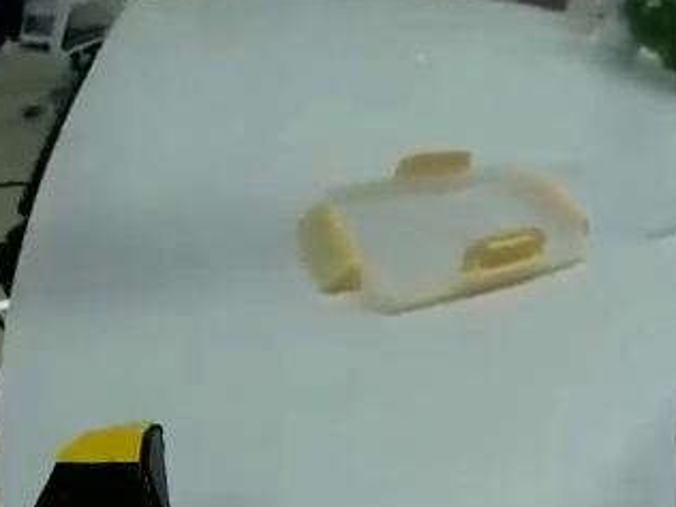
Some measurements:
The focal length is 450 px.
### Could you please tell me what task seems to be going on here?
The gripper seems to be approaching an item on the table, perhaps to pick it up.

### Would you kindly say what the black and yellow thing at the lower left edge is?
It looks like part of the gripper, probably one of its fingers.

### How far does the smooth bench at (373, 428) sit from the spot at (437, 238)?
14.5 centimeters.

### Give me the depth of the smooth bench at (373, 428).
19.9 centimeters.

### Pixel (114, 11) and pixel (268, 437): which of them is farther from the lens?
Pixel (114, 11).

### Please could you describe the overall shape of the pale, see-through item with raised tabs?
It is roughly rectangular with rounded corners.

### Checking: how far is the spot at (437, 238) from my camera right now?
29.9 centimeters.

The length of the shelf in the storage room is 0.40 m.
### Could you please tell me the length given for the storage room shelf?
0.40 m

